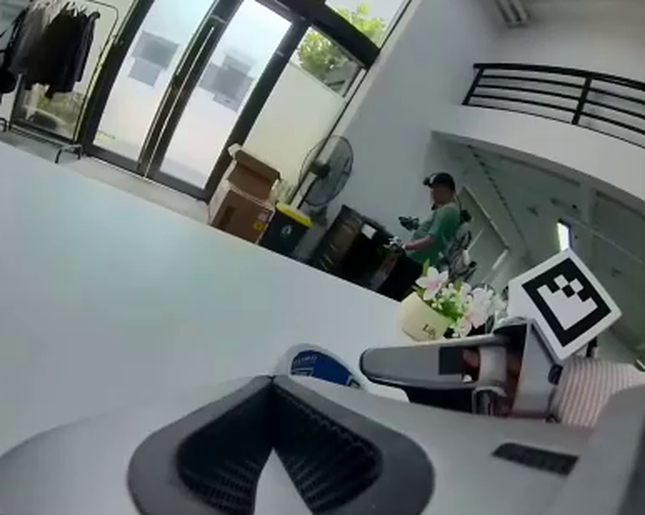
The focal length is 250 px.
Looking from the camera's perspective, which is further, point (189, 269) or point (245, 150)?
point (245, 150)

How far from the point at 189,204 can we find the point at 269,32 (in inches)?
81.95

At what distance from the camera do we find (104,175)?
1.79m

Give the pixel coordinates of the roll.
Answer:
[320, 367]

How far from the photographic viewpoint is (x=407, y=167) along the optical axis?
329.7 centimetres

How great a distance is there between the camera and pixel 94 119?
5.708 ft

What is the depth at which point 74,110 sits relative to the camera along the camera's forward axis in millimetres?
1616

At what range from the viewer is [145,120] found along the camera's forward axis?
2031 mm

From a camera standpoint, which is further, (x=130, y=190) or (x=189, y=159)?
(x=189, y=159)

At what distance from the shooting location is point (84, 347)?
0.13m

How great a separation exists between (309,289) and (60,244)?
387 mm

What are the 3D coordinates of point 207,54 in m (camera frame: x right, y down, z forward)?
(-1.075, -2.111, 1.974)

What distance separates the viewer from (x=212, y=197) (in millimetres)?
2552

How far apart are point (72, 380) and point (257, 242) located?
2324 mm

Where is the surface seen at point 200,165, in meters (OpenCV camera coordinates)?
(-1.343, -1.056, 2.525)

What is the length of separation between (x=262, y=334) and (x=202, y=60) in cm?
293.3

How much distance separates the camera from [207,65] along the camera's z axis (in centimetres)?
203.8
